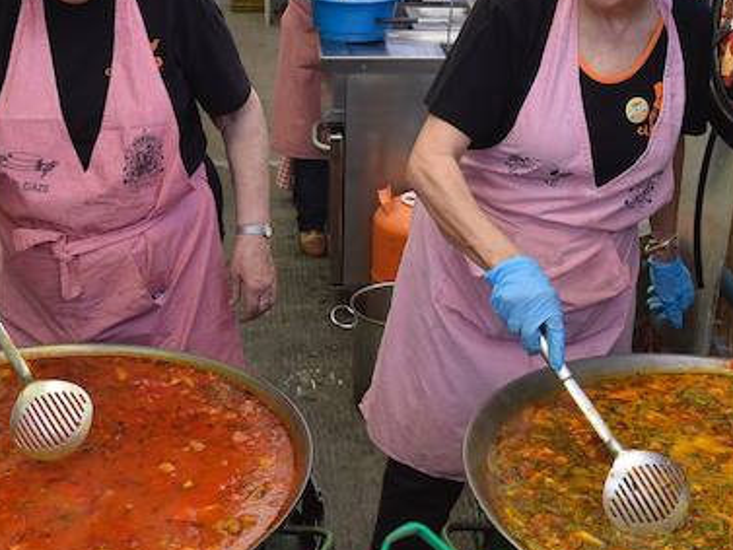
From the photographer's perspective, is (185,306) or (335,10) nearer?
(185,306)

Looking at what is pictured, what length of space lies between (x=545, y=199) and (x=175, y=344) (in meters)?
1.02

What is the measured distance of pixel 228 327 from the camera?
2988 millimetres

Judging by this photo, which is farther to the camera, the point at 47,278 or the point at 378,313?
the point at 378,313

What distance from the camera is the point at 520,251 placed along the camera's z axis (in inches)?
96.8

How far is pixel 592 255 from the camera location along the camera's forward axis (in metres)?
2.61

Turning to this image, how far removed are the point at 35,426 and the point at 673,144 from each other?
1.59 m

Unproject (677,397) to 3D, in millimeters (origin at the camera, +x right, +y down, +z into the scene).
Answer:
(648, 250, 2321)

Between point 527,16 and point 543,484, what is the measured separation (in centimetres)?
104

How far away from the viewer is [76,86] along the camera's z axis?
2.54 m

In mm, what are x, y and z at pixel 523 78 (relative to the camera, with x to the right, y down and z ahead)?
(358, -450, 2446)

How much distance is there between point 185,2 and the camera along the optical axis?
2652 mm

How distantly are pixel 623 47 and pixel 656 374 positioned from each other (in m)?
0.75

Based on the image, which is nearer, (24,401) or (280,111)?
(24,401)

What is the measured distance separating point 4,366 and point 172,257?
1.90ft

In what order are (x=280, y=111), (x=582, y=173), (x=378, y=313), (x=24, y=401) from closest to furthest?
(x=24, y=401)
(x=582, y=173)
(x=378, y=313)
(x=280, y=111)

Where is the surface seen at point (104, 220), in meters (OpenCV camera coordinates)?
(-0.65, -0.14, 2.63)

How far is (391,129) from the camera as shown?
16.3 feet

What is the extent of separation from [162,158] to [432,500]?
1.11m

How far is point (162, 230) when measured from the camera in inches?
106

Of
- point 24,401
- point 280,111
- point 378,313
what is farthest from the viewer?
point 280,111

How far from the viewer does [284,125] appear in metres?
5.86

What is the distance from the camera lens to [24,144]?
8.33 feet
